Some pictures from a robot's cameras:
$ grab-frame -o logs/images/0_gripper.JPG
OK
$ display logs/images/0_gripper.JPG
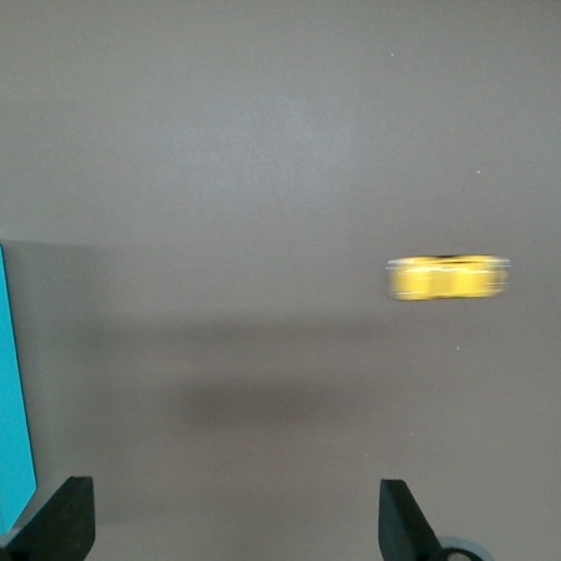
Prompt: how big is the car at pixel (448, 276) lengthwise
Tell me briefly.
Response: My estimate is 13.6 cm.

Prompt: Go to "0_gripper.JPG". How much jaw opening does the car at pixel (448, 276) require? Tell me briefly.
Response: About 4.7 cm, judging by the image.

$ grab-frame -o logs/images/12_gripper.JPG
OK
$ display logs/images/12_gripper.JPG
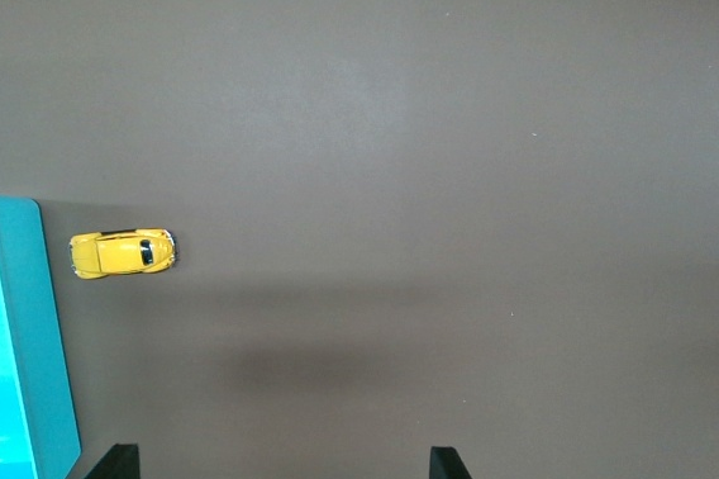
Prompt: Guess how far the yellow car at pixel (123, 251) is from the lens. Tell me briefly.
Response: About 50.1 cm.

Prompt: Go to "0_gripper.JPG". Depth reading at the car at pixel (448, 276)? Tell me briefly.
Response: That's 53.5 cm.

